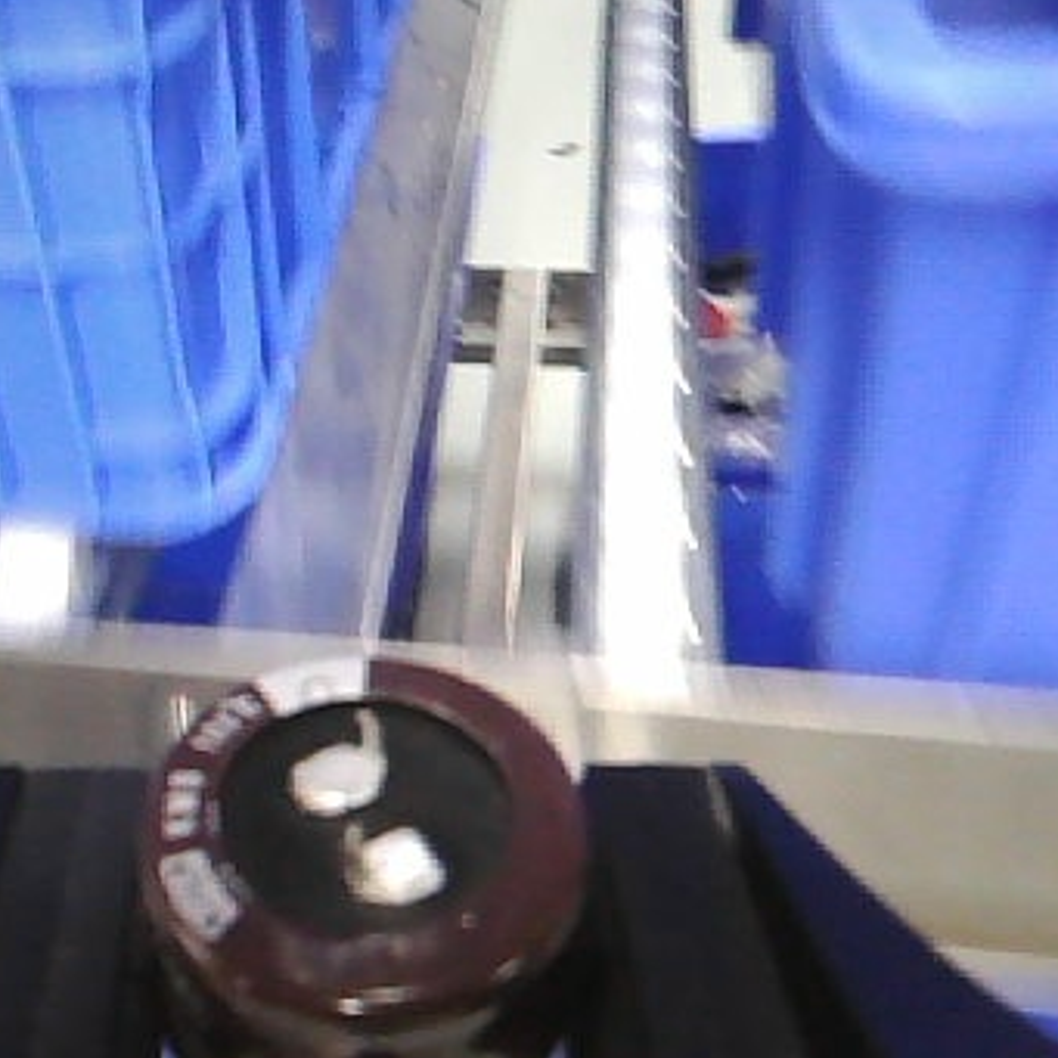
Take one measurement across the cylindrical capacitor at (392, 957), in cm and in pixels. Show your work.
Real size ≈ 2.2 cm
Edge pixels: (165, 957), (556, 957)
Size in the image = 556 - 165 = 391 px
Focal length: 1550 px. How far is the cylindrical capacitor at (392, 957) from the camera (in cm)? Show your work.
Depth = focal length × real size / size in the image = 1550 × 2.2 / 391 = 8.7 cm
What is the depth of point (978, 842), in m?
0.36
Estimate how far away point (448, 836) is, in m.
0.10
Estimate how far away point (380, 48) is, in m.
0.60
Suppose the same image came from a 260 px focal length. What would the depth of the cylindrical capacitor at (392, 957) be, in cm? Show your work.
Depth = focal length × real size / size in the image = 260 × 2.2 / 391 = 1.5 cm
